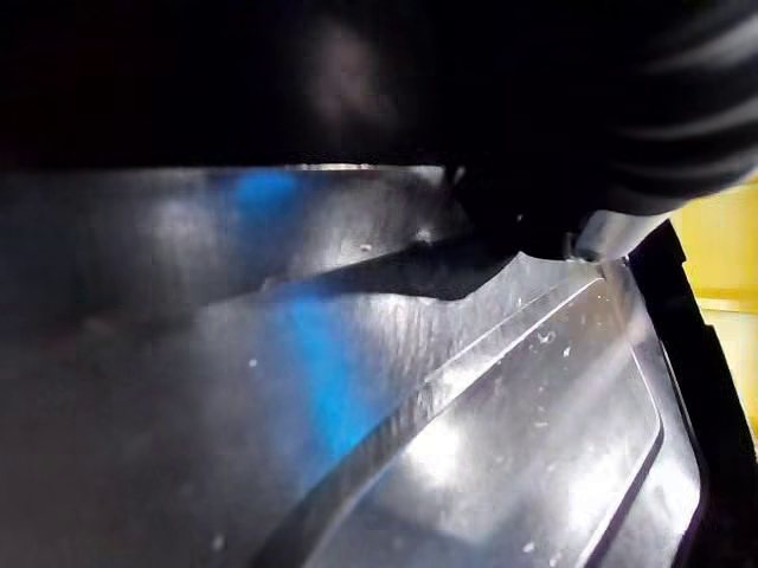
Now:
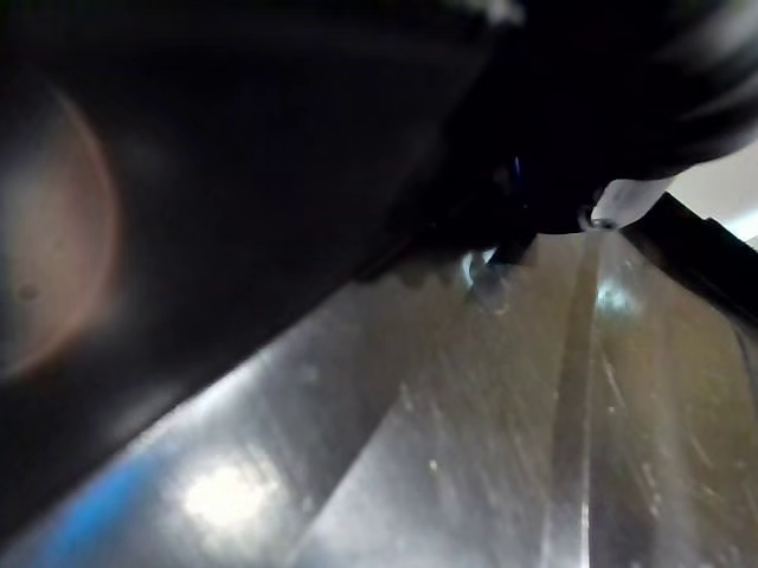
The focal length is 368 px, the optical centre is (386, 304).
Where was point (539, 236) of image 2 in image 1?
on the gripper
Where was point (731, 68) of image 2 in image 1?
on the gripper
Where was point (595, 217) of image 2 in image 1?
on the gripper
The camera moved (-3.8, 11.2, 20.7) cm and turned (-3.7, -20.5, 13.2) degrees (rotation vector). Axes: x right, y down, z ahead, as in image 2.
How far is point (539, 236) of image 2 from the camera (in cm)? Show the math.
Match in image 1: it moves with the camera, so can't triangulate
Depth ≈ 14.7 cm
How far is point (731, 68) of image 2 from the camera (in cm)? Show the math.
Match in image 1: it moves with the camera, so can't triangulate
Depth ≈ 7.4 cm
